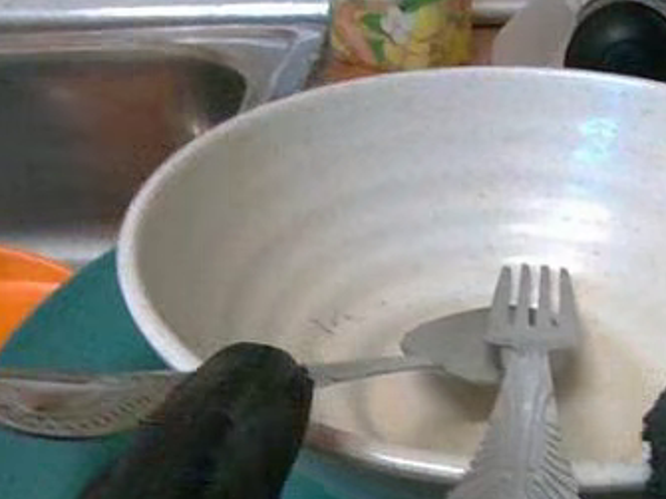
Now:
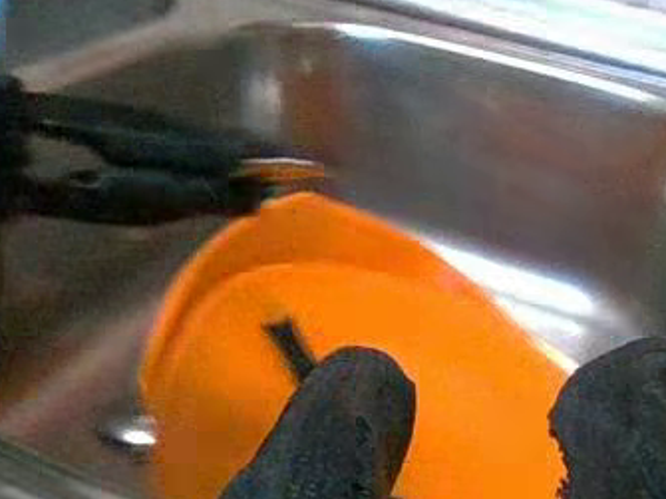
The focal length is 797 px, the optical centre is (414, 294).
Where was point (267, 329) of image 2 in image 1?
out of view
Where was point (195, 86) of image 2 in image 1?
out of view
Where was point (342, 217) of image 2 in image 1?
out of view
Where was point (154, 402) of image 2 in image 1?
out of view
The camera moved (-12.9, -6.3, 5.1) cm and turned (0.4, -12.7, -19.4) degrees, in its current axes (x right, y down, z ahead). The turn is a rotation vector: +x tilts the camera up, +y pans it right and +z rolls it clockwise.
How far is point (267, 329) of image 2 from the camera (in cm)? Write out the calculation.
Match in image 1: out of view, so can't triangulate
Estimated depth ≈ 41.1 cm
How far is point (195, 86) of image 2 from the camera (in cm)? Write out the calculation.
Match in image 1: out of view, so can't triangulate
Estimated depth ≈ 48.3 cm
